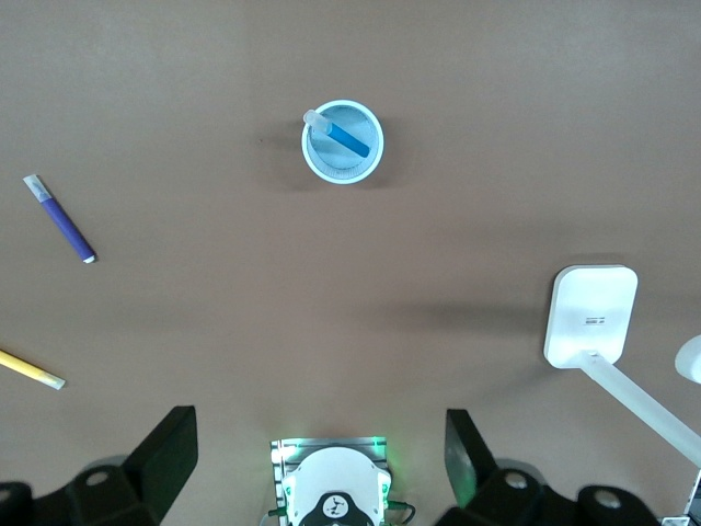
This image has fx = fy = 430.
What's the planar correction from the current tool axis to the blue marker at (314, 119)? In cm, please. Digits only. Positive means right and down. (-2.7, -17.9)
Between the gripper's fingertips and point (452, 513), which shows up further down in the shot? point (452, 513)
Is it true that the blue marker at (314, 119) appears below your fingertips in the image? no
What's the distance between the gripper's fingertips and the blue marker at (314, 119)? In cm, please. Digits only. 36.0
